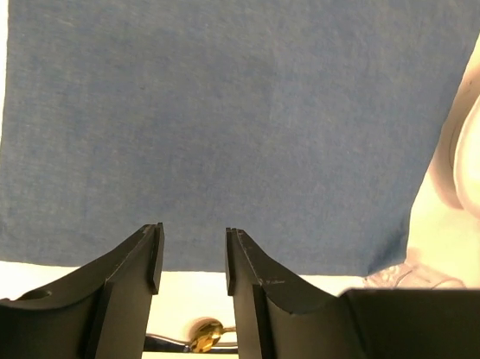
The horizontal offset in the image from the tool tip to the cloth @ x=278, y=113 is 3.0 inches to the right.
The forward offset of the cloth @ x=278, y=113 from the gripper's fingertips along the tool axis is 7.6 inches.
